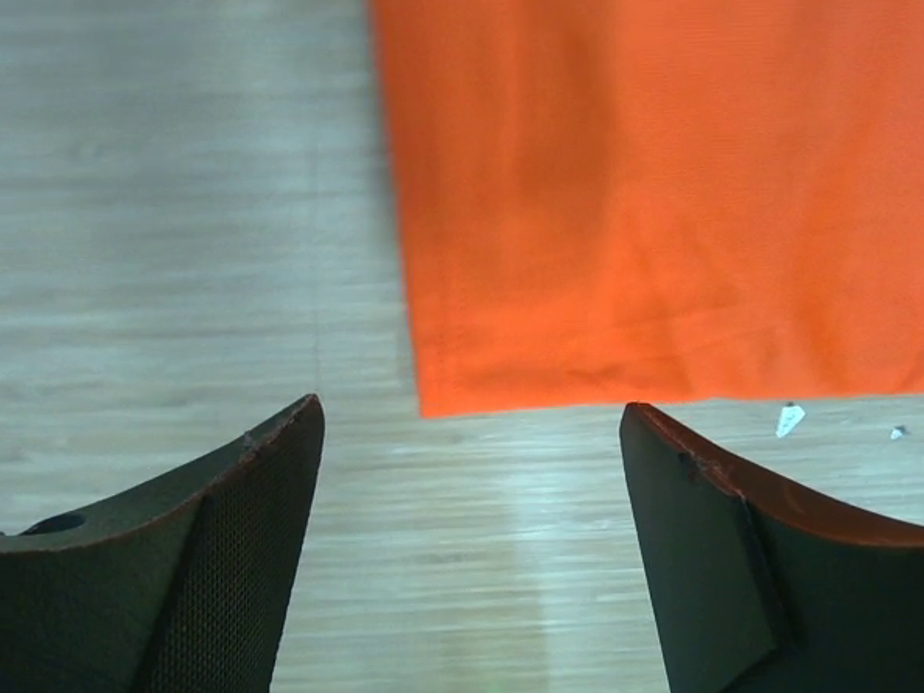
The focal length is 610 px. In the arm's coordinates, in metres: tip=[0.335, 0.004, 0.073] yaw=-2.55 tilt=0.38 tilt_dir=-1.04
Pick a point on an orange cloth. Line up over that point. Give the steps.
Orange cloth: pixel (691, 176)
Where the gripper would land: (473, 308)
Gap right in the image ≈ 0.065 m
Gap up in the image ≈ 0.043 m
Image right, in the arm's axes = (cos(yaw), sin(yaw)) = (cos(-2.55), sin(-2.55)) = (-0.830, -0.558)
Image up, in the arm's axes = (-sin(yaw), cos(yaw)) = (0.558, -0.830)
Move = gap right · image right + gap up · image up = 0.065 · (-0.830, -0.558) + 0.043 · (0.558, -0.830) = (-0.030, -0.072) m
Target = tip + move = (0.335, 0.004) + (-0.030, -0.072) = (0.305, -0.068) m
Length of the move = √((-0.030)² + (-0.072)²) = 0.078 m
Lined up to begin with (within 0.02 m)? 0.078 ≥ 0.02, so no
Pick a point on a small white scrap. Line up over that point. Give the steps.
Small white scrap: pixel (794, 413)
Where the gripper would land: (473, 308)
Gap right in the image ≈ 0.123 m
Gap up in the image ≈ -0.049 m
Image right, in the arm's axes = (cos(yaw), sin(yaw)) = (cos(-2.55), sin(-2.55)) = (-0.830, -0.558)
Image up, in the arm's axes = (-sin(yaw), cos(yaw)) = (0.558, -0.830)
Move = gap right · image right + gap up · image up = 0.123 · (-0.830, -0.558) + (-0.049) · (0.558, -0.830) = (-0.129, -0.028) m
Target = tip + move = (0.335, 0.004) + (-0.129, -0.028) = (0.206, -0.024) m
Length of the move = √((-0.129)² + (-0.028)²) = 0.132 m
Lined up to begin with (within 0.02 m)? 0.132 ≥ 0.02, so no
